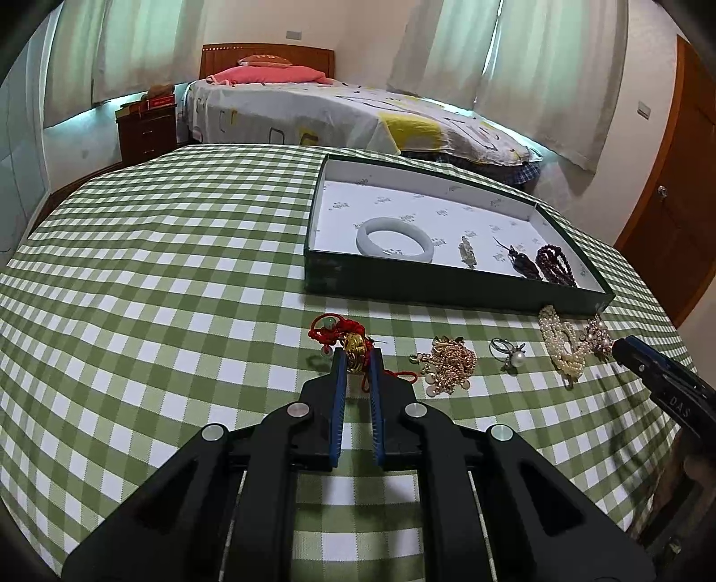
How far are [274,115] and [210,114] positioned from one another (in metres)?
0.773

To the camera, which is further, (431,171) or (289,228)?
(431,171)

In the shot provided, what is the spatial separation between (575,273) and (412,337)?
0.271 metres

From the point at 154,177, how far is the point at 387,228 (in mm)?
344

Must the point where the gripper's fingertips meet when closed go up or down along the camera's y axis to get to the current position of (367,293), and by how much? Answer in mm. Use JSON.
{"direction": "up", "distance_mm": 32}

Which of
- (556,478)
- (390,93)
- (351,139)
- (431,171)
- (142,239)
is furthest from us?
(390,93)

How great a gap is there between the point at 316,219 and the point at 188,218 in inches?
5.19

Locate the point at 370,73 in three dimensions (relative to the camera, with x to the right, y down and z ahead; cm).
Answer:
(11.0, -194.9, 193.7)

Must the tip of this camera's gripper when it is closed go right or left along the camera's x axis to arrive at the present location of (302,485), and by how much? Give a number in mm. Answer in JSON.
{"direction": "left", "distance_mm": 25}

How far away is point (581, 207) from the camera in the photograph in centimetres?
123.8

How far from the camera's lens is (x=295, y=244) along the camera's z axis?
8.81 inches

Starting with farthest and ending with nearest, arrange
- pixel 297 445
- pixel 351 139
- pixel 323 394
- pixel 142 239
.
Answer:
pixel 351 139, pixel 142 239, pixel 323 394, pixel 297 445

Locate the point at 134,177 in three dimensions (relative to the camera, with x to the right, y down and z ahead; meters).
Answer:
(-0.341, -0.170, 0.292)

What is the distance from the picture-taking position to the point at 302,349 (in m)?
0.153

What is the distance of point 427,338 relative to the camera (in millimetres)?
174

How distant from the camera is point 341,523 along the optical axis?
8.8 centimetres

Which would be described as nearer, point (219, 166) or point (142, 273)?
point (142, 273)

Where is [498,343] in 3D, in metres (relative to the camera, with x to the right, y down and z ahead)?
(0.102, 0.040, 0.181)

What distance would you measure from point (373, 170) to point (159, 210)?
10.23 inches

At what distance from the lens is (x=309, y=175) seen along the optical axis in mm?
338

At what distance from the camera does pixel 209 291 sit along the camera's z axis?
0.557 feet

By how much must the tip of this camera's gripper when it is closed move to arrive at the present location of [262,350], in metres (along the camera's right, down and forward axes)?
(-0.054, 0.000, 0.017)

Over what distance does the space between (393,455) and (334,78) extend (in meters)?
3.082

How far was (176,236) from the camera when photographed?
0.206m

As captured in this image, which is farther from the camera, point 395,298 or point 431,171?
point 431,171

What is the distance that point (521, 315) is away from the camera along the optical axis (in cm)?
20.7

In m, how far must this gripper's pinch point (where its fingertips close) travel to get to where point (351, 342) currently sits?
0.015
